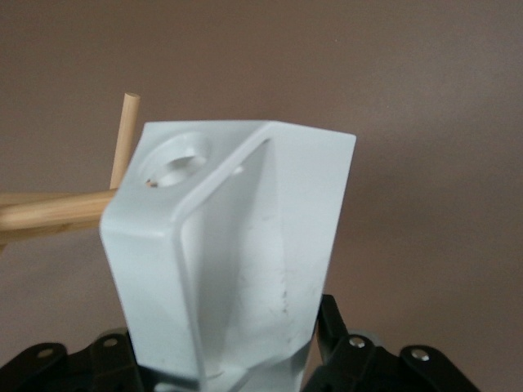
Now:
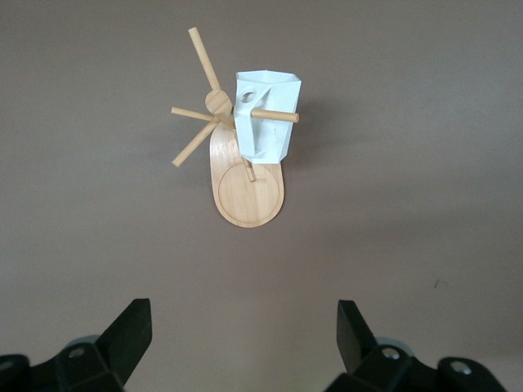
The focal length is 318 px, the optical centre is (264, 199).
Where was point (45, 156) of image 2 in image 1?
out of view
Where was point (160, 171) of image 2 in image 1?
[62, 296]
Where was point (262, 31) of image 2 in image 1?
[159, 44]
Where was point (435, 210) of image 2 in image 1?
[511, 238]
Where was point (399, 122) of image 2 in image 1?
[408, 117]
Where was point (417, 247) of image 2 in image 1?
[502, 306]
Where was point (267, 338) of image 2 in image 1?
out of view
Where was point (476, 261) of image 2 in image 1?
out of view
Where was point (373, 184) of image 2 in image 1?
[398, 226]
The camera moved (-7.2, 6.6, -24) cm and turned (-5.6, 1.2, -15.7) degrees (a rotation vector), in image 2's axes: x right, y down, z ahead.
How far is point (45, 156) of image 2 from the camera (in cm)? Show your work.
In image 1: out of view, so can't triangulate
Estimated depth ≈ 63.3 cm
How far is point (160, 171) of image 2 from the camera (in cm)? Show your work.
In image 1: (62, 296)
Lens distortion: small
Without the rotation = (62, 296) rotated by (5.6, -1.2, 15.7) degrees = (41, 206)
Shift in x = 41 − 160 = -119 px
Pixels from centre = 41 − 264 = -223 px
Depth = (focal length × move right − pixels from centre × move ahead) / shift = (318 × (-7.2) − (-223) × (-24)) / (-119) = (-2289.6 − 5352) / (-119) = -7641.6 / (-119) = 64.2 cm
